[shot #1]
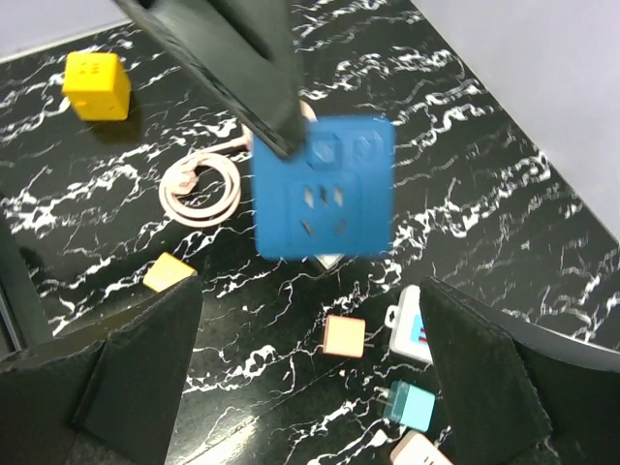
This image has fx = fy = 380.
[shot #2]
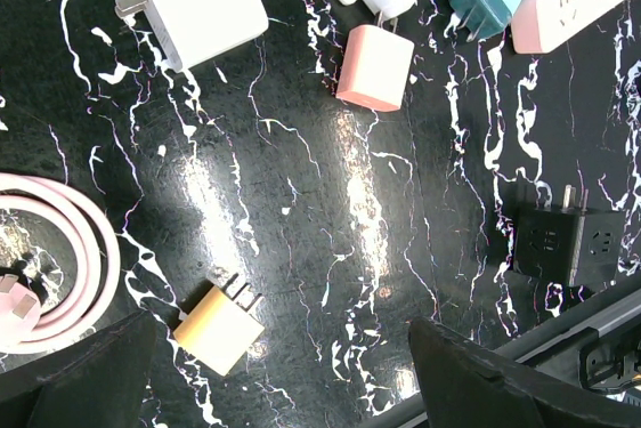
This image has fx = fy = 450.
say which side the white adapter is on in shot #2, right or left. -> left
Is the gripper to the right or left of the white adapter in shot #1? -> left
